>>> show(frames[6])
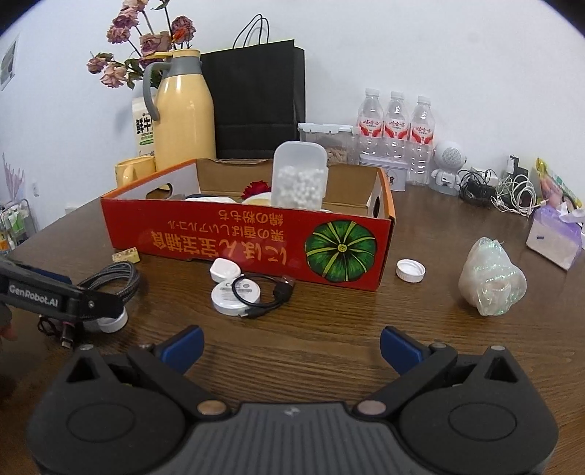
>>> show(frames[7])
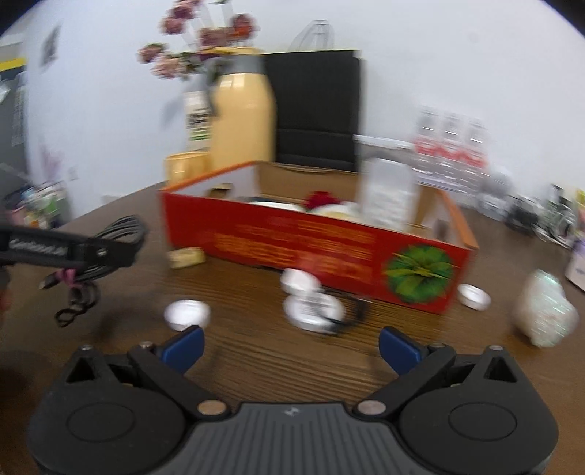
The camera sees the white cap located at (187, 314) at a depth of 207 mm.
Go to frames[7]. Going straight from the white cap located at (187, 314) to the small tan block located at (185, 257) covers 87 mm.
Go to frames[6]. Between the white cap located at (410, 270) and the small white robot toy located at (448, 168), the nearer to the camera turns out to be the white cap.
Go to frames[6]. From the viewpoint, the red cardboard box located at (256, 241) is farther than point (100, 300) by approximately 80 mm.
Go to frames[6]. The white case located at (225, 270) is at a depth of 239 mm.
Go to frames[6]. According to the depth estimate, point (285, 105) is 513 mm from the camera.
